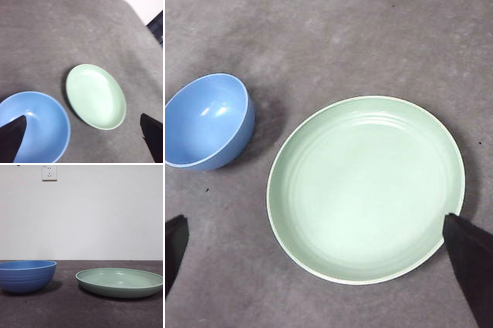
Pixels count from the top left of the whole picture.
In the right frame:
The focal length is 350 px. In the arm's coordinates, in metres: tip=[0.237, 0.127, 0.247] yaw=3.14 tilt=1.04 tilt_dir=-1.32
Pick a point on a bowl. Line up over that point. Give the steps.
Bowl: pixel (205, 121)
Where the gripper would land: (417, 321)
Error right in the image ≈ -0.245 m
Error up in the image ≈ 0.260 m
Image right, in the arm's axes = (cos(yaw), sin(yaw)) = (cos(3.14), sin(3.14)) = (-1.000, 0.002)
Image up, in the arm's axes = (-sin(yaw), cos(yaw)) = (-0.002, -1.000)
Move = error right × image right + error up × image up = -0.245 × (-1.000, 0.002) + 0.260 × (-0.002, -1.000) = (0.244, -0.260) m
Goal = tip + move = (0.237, 0.127) + (0.244, -0.260) = (0.481, -0.133) m
Distance to move = √(0.244² + (-0.260)²) = 0.357 m
Lined up to begin with (within 0.02 m)? 0.357 ≥ 0.02, so no
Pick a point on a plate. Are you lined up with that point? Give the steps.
Plate: pixel (365, 188)
Where the gripper would land: (417, 321)
Error right in the image ≈ -0.031 m
Error up in the image ≈ 0.126 m
Image right, in the arm's axes = (cos(yaw), sin(yaw)) = (cos(3.14), sin(3.14)) = (-1.000, 0.002)
Image up, in the arm's axes = (-sin(yaw), cos(yaw)) = (-0.002, -1.000)
Move = error right × image right + error up × image up = -0.031 × (-1.000, 0.002) + 0.126 × (-0.002, -1.000) = (0.031, -0.126) m
Goal = tip + move = (0.237, 0.127) + (0.031, -0.126) = (0.268, 0.001) m
Distance to move = √(0.031² + (-0.126)²) = 0.130 m
Lined up (within 0.02 m)? 0.130 ≥ 0.02, so no
